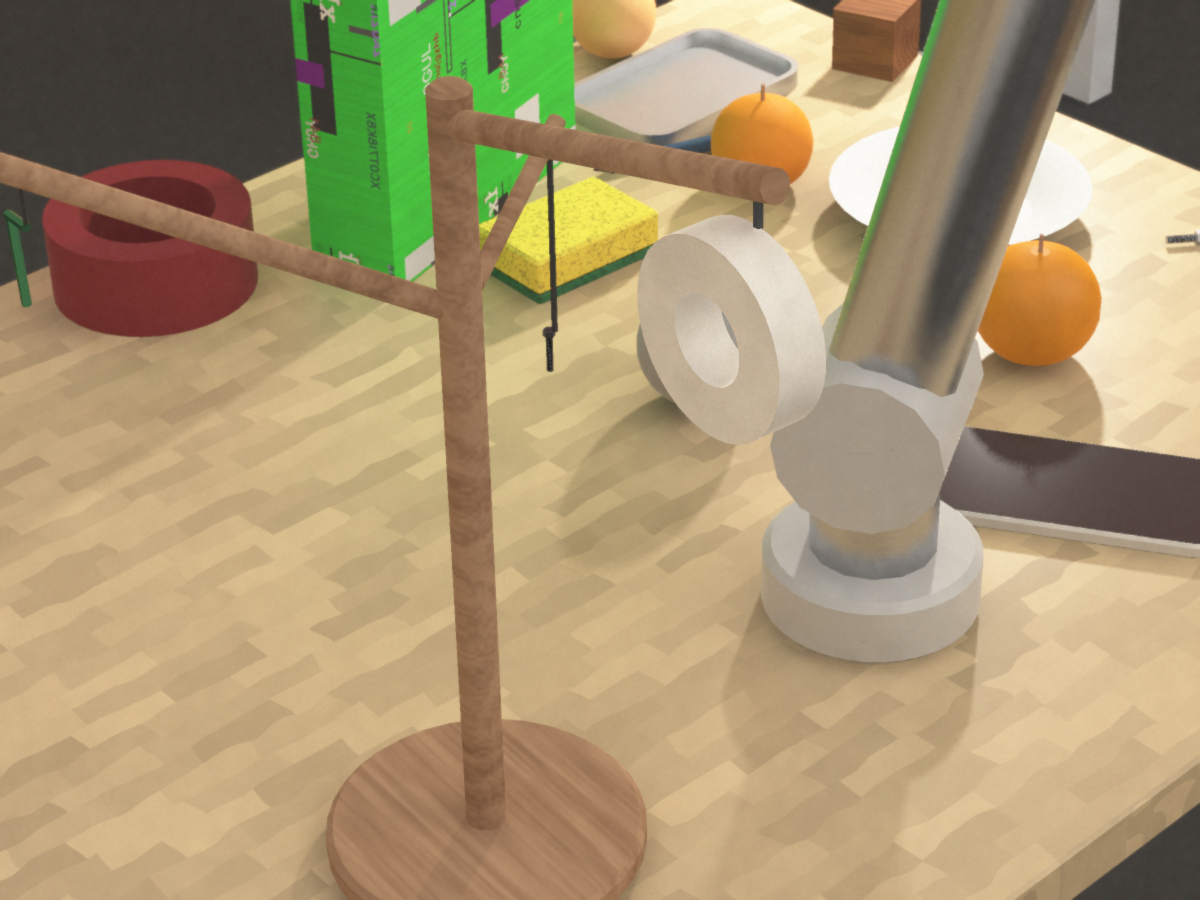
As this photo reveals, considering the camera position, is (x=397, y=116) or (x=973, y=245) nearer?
(x=973, y=245)

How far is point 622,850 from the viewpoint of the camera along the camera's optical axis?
1184 mm

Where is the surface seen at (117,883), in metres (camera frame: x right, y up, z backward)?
(-0.203, -0.182, -1.193)

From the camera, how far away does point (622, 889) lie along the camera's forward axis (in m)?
1.177

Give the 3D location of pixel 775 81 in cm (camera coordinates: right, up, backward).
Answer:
(11.0, 23.0, -177.3)

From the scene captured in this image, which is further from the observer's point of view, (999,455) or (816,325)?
(999,455)

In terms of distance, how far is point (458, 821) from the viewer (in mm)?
1201

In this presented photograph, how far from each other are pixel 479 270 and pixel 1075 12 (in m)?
0.271

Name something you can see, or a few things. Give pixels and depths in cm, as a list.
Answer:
- bolt (549, 336): 115.5 cm

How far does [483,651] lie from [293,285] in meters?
0.504

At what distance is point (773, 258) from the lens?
873 millimetres

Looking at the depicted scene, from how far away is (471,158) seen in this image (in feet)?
3.353

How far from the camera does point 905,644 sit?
129.8cm

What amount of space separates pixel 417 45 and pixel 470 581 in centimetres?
49.4

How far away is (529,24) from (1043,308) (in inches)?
14.06

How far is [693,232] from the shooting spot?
882 millimetres

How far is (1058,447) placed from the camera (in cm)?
143.7
